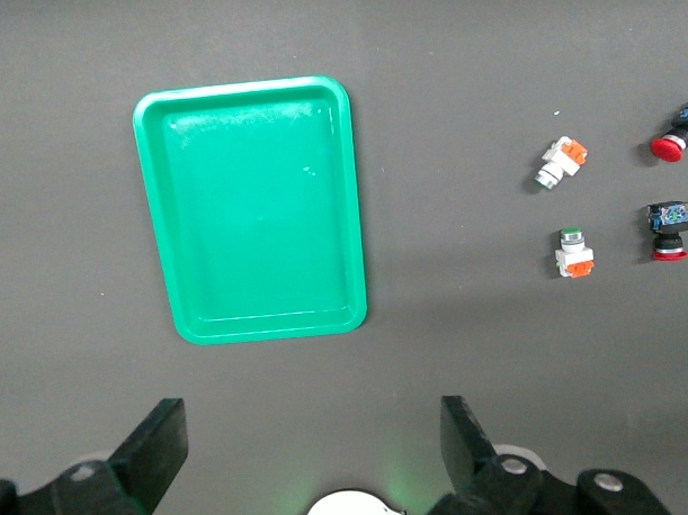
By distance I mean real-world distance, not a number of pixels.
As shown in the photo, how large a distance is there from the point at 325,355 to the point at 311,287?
0.108 meters

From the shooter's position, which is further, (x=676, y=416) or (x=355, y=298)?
(x=676, y=416)

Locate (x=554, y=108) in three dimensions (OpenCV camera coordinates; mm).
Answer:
(268, -190, 553)

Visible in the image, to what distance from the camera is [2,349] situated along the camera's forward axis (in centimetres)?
62.9

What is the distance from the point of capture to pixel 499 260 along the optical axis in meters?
0.604

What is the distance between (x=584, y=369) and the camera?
64.7 centimetres

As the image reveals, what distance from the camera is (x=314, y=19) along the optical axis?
52.4 cm

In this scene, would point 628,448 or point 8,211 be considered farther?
point 628,448

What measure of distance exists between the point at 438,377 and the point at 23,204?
62.5 cm

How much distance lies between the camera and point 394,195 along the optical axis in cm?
57.9

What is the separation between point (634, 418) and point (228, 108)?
2.456 feet

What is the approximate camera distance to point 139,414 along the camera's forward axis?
66.0 centimetres

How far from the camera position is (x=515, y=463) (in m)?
0.105

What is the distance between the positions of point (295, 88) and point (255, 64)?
6.3 centimetres

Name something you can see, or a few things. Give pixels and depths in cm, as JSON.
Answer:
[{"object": "green tray", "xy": [255, 210], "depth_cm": 58.1}]

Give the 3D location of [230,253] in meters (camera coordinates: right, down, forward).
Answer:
(-0.155, -0.005, 0.596)

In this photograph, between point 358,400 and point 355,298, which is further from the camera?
point 358,400

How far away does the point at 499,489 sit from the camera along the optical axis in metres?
0.097
